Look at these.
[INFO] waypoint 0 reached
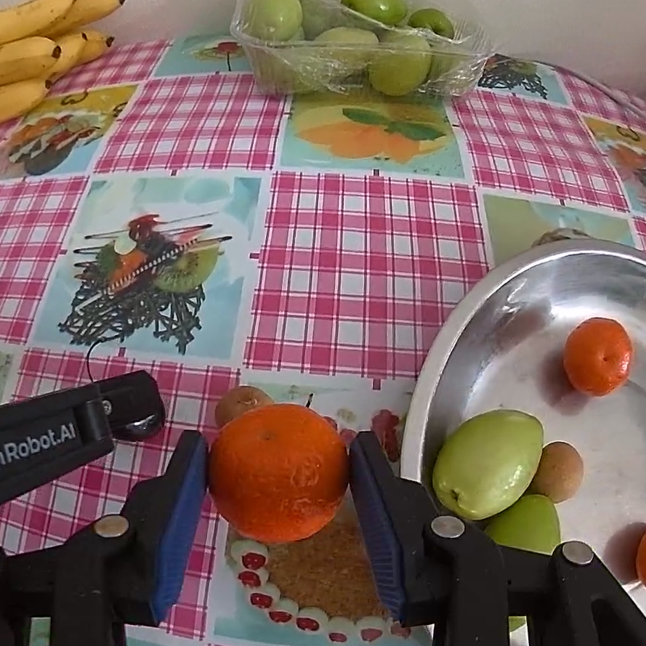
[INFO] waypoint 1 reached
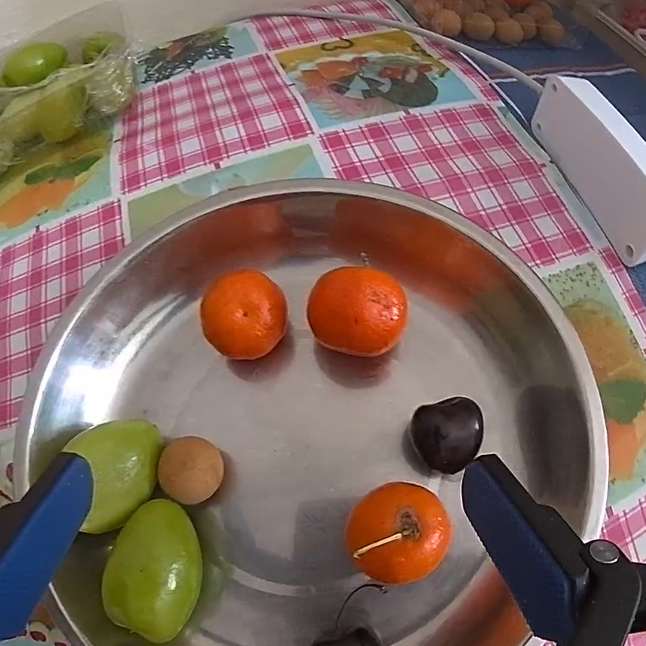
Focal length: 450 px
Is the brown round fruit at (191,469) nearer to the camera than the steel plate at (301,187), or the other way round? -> the brown round fruit
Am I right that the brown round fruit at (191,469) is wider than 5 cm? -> nope
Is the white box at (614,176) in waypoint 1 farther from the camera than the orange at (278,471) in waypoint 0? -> yep
